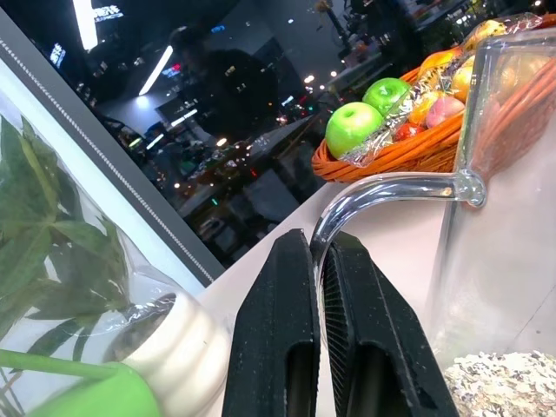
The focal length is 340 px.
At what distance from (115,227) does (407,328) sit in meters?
0.246

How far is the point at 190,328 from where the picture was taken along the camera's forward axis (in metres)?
0.262

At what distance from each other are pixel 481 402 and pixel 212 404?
19.9 cm

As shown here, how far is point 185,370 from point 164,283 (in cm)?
7.0

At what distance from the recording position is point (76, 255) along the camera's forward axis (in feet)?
0.726

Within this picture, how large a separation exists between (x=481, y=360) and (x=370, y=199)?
0.369 ft

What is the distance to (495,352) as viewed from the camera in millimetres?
143

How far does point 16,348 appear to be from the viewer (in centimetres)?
19.3

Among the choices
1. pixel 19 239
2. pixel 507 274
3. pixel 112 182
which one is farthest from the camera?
pixel 112 182

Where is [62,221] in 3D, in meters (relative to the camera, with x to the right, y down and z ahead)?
(-0.139, 0.007, 0.220)

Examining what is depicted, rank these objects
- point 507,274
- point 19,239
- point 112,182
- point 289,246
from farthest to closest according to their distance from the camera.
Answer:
point 112,182 → point 19,239 → point 507,274 → point 289,246

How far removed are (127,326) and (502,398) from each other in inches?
8.74

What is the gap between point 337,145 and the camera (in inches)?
16.01

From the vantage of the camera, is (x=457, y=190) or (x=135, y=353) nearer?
(x=457, y=190)

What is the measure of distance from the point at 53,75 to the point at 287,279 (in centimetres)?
73.0

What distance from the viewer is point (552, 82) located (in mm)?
90

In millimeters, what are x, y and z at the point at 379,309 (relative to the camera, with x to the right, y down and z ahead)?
(19, 19, 65)

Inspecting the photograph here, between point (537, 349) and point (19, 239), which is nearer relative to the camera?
point (537, 349)

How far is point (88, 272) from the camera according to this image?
8.92 inches

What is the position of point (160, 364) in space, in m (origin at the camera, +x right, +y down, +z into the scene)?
(-0.083, 0.109, 0.240)

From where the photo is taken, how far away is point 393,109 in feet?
1.067
